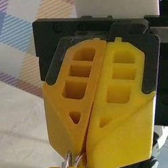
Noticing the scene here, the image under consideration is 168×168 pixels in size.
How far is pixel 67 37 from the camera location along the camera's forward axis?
145 mm

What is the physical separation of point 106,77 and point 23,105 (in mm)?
570

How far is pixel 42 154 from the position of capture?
1.752ft

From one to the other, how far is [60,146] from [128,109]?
0.109 ft

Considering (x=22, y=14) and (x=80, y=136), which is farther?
(x=22, y=14)

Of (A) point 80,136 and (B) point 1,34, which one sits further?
(B) point 1,34

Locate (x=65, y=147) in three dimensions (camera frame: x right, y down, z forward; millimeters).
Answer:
(-8, 26, 110)

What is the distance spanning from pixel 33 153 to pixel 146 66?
0.45 m

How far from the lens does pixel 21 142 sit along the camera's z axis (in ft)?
1.78

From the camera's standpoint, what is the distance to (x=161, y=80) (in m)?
0.17

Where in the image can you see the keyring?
(78,162)

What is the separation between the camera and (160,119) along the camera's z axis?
6.91 inches

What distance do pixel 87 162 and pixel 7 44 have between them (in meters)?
0.73

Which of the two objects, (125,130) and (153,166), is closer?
(125,130)

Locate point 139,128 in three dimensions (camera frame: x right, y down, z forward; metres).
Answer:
(0.022, 0.018, 0.111)

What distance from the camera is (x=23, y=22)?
0.75m

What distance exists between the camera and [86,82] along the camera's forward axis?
0.12 metres

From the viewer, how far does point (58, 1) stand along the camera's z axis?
2.345ft
